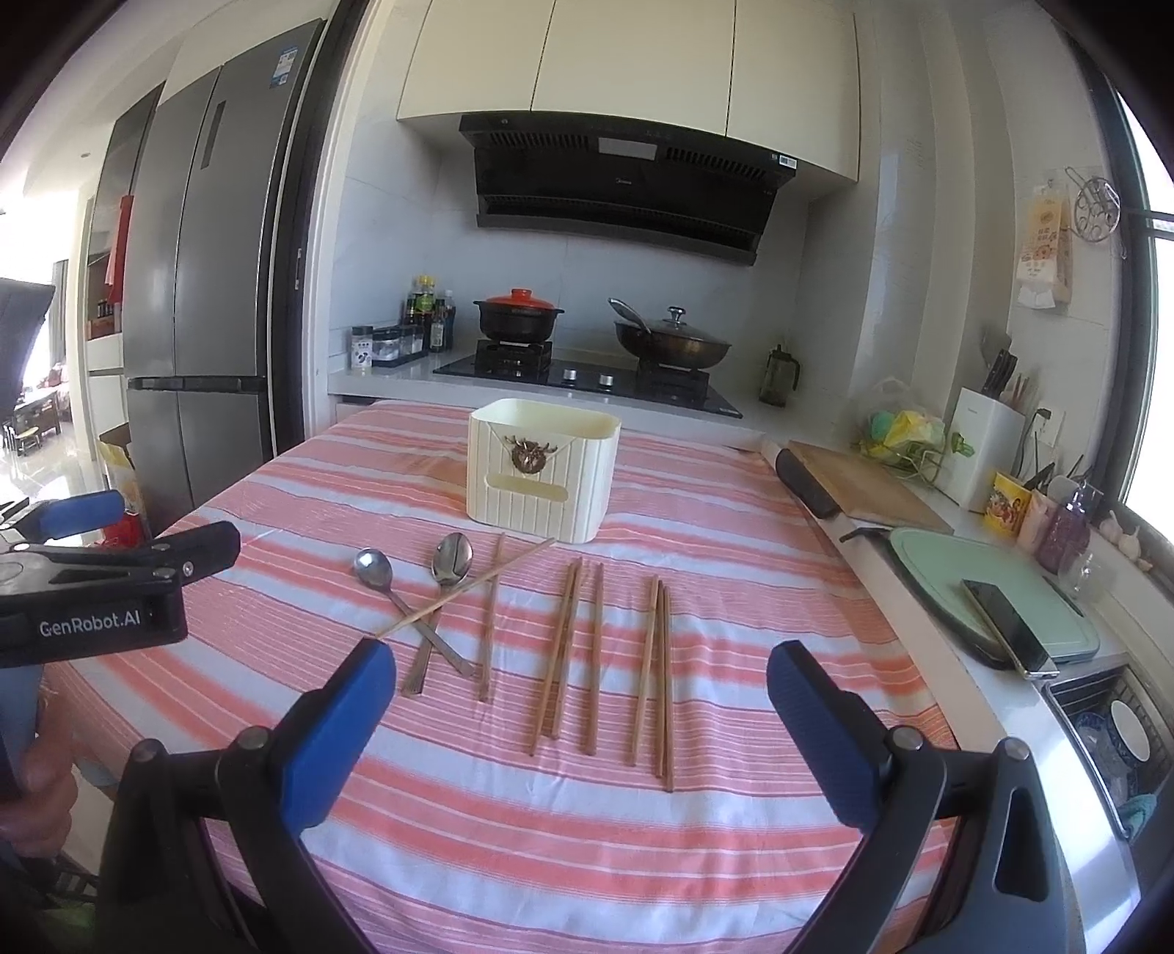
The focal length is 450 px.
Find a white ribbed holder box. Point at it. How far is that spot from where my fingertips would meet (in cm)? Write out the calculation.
Where the fingertips would meet: pixel (582, 632), depth ≈ 12.9 cm
White ribbed holder box: pixel (540, 461), depth ≈ 47.6 cm
Forward = object depth - fingertip depth = 47.6 - 12.9 = 34.7 cm
Right of the fingertips ≈ -4.2 cm
Down from the fingertips ≈ -8.5 cm
Total distance = √(forward² + right² + down²) = √(34.7² + (-4.2)² + (-8.5)²) = 36.0 cm
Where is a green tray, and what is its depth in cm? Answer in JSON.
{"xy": [935, 561], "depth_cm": 42.4}
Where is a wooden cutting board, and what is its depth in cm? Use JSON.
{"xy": [862, 485], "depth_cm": 63.0}
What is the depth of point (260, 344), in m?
0.85
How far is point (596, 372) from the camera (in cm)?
120.8
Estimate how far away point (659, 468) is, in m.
0.77
